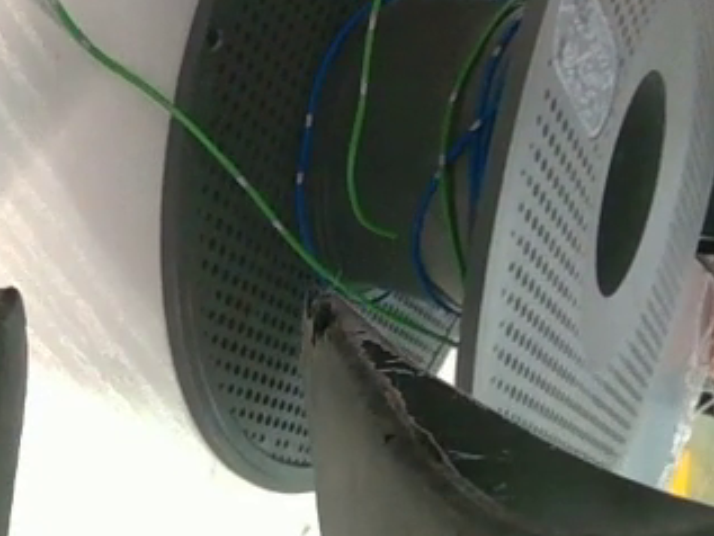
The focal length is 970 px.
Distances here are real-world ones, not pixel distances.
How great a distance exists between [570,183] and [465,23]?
0.227 ft

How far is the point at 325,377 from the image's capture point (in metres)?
0.126

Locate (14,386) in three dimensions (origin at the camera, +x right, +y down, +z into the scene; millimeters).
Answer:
(-46, 16, 126)

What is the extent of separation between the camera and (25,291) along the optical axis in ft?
0.527

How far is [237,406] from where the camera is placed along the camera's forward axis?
0.752ft

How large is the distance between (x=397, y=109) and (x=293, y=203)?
0.035m

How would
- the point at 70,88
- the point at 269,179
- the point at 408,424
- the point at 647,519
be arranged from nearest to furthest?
the point at 647,519
the point at 408,424
the point at 70,88
the point at 269,179

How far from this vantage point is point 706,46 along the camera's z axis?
0.274m

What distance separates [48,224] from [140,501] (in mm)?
75

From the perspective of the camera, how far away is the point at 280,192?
223 millimetres

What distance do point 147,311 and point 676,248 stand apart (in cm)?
17.4

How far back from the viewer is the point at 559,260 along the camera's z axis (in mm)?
196

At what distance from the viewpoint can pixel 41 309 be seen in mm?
165

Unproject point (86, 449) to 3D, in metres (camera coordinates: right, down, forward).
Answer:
(-0.053, 0.036, 0.186)

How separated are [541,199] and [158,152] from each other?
71mm

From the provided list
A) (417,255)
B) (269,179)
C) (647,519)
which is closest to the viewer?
(647,519)

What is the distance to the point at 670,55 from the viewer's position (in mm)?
239

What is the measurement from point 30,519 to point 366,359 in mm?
95

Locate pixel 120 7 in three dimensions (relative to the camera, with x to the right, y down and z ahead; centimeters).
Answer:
(-4.2, -4.6, 16.4)

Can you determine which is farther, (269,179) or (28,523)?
(269,179)

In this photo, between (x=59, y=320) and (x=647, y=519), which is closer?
(x=647, y=519)

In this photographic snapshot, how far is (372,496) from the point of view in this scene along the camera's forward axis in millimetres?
99
